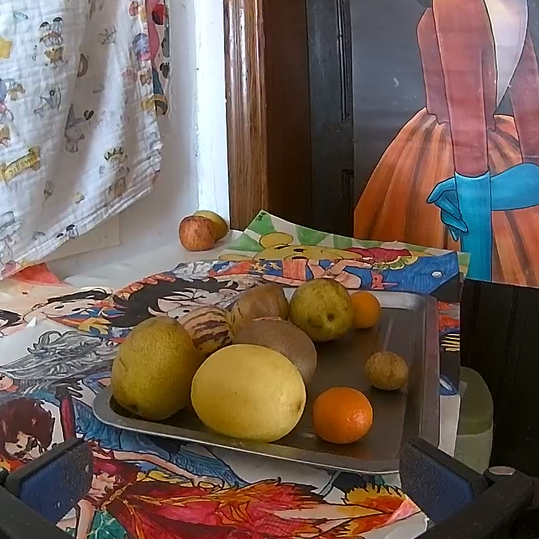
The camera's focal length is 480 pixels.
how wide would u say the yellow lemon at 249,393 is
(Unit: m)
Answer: Approx. 0.061 m
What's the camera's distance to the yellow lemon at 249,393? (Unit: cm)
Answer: Approx. 23.6 cm
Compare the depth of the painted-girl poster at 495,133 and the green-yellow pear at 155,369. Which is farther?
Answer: The painted-girl poster
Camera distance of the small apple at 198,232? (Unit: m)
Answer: Approx. 0.753 m
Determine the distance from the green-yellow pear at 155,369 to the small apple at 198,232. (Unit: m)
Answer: Approx. 0.517 m
